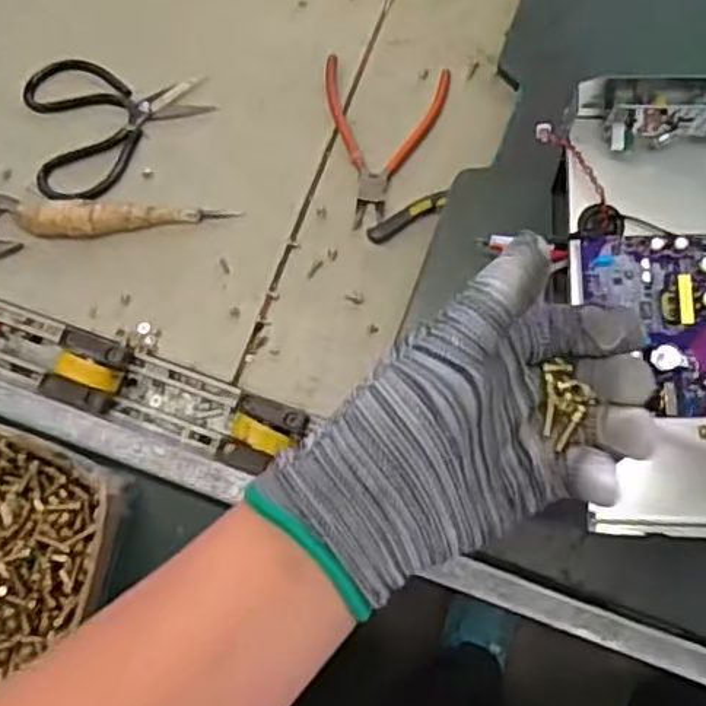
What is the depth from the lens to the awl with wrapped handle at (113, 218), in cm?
69.0
